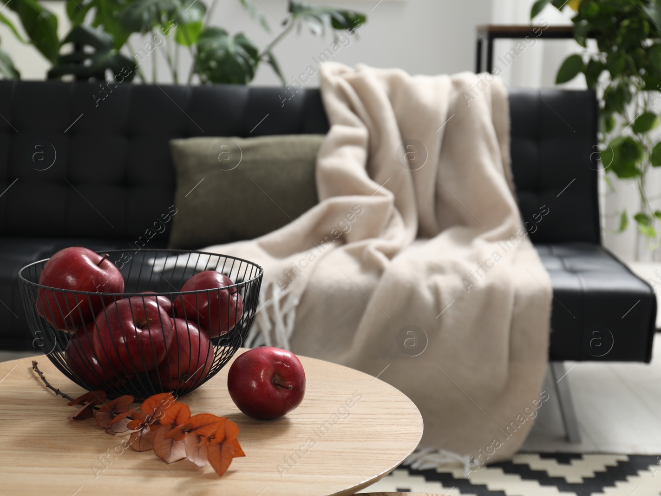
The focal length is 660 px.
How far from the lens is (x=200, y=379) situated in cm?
68

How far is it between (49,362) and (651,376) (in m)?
1.73

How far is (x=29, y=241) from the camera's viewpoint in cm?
176

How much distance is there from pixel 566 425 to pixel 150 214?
1213 millimetres

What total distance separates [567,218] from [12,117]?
162cm

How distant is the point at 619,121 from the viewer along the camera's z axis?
8.46 feet

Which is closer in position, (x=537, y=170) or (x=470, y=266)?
(x=470, y=266)

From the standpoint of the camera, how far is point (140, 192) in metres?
1.87

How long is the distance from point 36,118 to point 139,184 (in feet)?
1.18

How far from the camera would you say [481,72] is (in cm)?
281

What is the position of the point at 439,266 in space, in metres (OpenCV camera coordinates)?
(0.24, 0.04, 1.46)

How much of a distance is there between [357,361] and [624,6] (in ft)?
4.26

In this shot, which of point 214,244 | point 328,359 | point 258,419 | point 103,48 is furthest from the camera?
point 103,48

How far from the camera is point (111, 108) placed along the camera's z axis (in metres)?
1.90

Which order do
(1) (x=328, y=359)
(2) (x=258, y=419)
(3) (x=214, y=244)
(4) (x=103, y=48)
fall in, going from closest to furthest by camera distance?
(2) (x=258, y=419), (1) (x=328, y=359), (3) (x=214, y=244), (4) (x=103, y=48)

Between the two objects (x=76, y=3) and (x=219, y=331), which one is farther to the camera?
(x=76, y=3)

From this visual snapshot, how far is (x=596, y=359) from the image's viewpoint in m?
1.40

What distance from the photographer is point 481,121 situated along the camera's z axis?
1819mm

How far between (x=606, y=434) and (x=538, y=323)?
1.25 feet

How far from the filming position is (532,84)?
3.11 meters

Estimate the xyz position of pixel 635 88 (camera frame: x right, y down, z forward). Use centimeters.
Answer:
(99, -52, 216)

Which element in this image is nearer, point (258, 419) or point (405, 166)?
point (258, 419)

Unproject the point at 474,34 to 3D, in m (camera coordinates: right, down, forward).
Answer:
(0.71, -1.05, 3.25)
